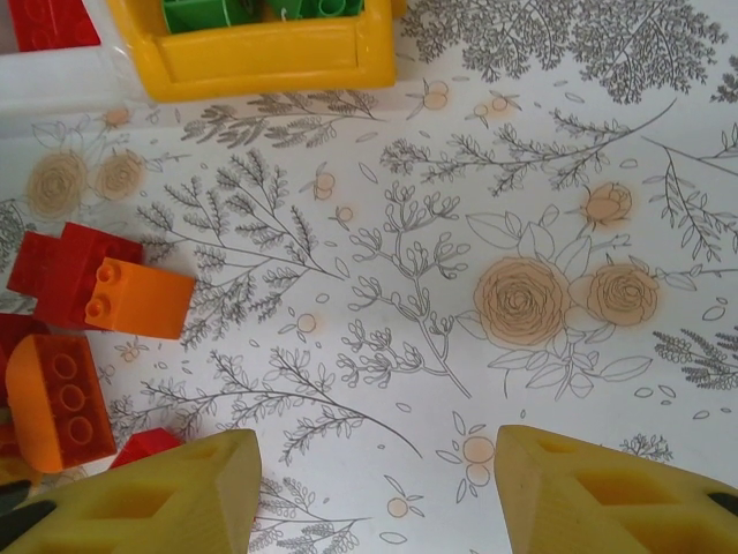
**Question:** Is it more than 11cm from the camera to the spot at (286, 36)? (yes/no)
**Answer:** yes

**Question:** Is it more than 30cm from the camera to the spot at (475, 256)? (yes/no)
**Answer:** no

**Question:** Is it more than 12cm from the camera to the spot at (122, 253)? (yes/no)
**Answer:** yes

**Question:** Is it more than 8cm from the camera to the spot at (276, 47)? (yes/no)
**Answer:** yes

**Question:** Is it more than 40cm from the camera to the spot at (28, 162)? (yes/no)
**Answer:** no

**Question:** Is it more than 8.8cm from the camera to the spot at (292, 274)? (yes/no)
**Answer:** yes

